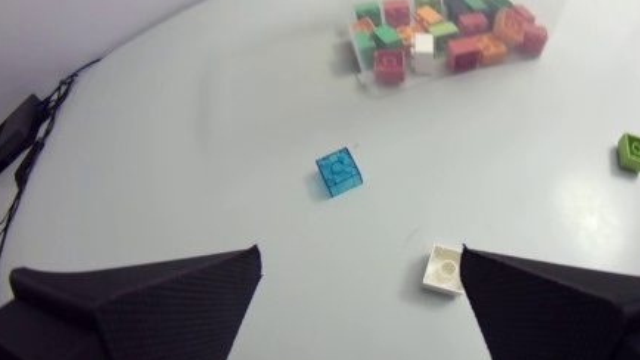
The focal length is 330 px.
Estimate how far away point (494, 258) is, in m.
0.084
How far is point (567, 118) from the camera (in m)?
0.307
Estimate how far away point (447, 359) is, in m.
0.219
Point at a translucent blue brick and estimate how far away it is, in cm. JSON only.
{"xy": [341, 177], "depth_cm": 28.9}
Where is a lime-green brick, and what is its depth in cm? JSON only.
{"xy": [633, 145], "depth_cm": 25.8}
